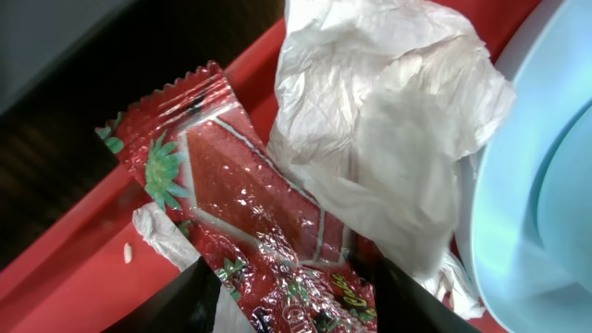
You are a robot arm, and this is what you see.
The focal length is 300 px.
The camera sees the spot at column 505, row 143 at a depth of 12.0 centimeters.
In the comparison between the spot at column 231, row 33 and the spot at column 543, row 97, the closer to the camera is the spot at column 231, row 33.
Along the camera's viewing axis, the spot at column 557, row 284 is 15.6 centimeters out.
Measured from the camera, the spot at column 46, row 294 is 10.0 centimeters away.
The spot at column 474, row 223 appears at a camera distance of 12.6 centimeters.
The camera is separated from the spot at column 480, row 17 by 10.7 centimeters.
